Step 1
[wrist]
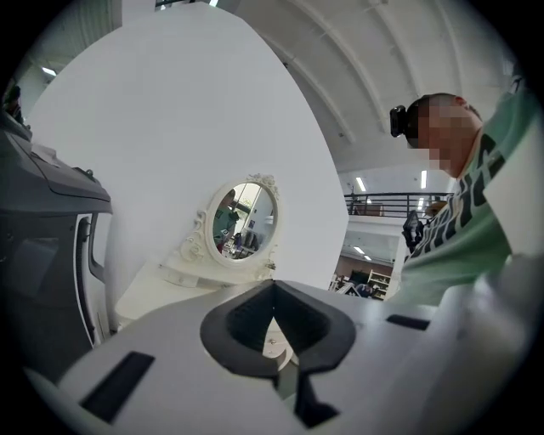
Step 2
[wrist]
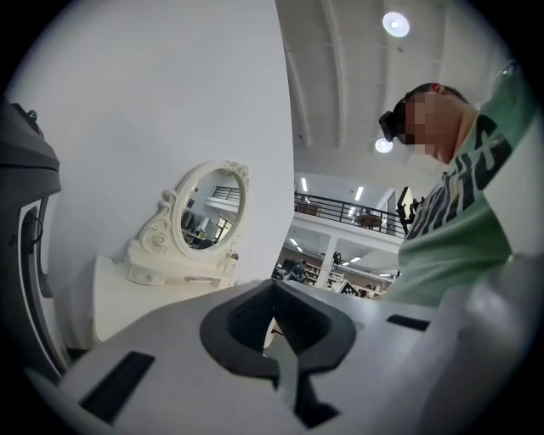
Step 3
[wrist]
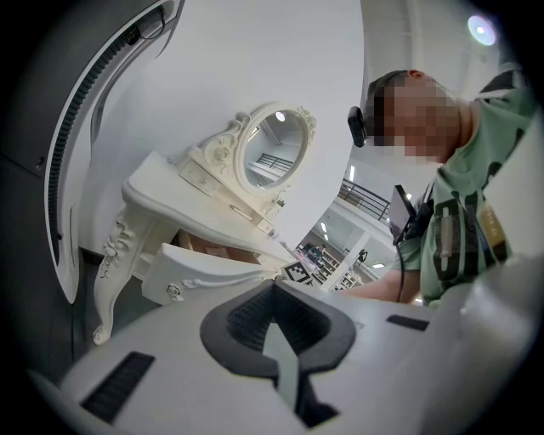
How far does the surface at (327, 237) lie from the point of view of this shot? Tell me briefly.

5558 millimetres, roughly.

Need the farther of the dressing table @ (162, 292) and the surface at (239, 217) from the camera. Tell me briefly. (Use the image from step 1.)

the surface at (239, 217)

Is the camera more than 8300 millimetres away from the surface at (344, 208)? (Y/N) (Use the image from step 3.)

N

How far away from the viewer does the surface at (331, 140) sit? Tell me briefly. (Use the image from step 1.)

Looks like 4312 millimetres.

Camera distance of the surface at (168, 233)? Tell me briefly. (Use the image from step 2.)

546 millimetres, roughly.

